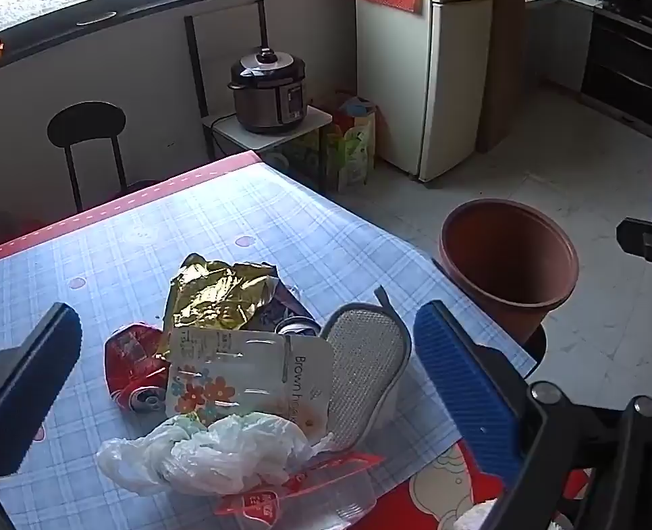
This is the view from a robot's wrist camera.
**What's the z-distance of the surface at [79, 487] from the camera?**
Around 13.9 inches.

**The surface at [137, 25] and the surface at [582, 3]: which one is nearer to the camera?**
The nearer one is the surface at [137, 25].

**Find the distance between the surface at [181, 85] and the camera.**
It's about 57.1 inches away.

